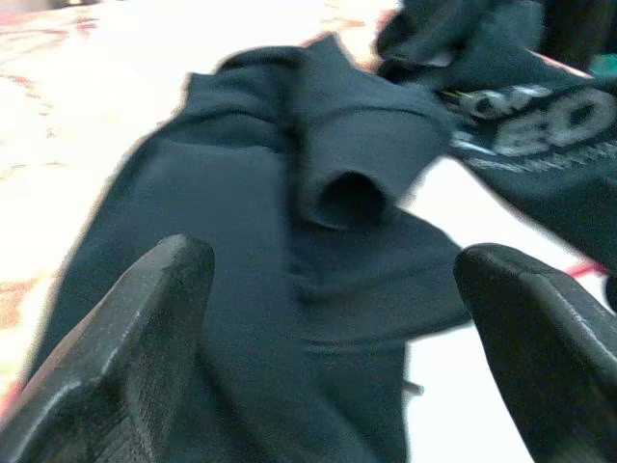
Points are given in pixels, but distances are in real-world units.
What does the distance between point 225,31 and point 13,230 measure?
0.44 metres

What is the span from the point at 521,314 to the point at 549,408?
0.052ft

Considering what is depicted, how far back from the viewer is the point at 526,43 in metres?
0.32

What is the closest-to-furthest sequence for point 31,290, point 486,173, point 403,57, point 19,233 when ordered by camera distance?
point 31,290, point 19,233, point 486,173, point 403,57

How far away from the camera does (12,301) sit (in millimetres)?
208

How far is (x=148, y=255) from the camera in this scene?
0.267 ft

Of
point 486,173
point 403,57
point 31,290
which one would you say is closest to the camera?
point 31,290

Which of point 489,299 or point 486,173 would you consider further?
point 486,173

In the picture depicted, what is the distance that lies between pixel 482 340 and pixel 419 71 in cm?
33.2

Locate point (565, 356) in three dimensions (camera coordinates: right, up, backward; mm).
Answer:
(40, -20, -61)

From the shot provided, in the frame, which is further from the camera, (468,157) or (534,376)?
(468,157)

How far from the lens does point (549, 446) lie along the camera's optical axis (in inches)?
2.62

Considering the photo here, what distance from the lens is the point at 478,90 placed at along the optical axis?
1.091 feet

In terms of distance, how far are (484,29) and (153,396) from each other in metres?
0.36

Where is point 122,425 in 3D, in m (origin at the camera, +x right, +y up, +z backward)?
(-0.027, -0.028, -0.056)

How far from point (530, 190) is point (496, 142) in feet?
0.19

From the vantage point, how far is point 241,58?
30.8cm

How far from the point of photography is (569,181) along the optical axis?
10.05 inches

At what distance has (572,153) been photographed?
26.5 cm

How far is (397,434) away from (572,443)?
103 mm

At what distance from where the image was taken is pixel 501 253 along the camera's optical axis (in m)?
0.09

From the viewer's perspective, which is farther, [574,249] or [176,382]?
[574,249]

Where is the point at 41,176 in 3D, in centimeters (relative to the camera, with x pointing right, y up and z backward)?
(-20.7, 4.3, -29.9)
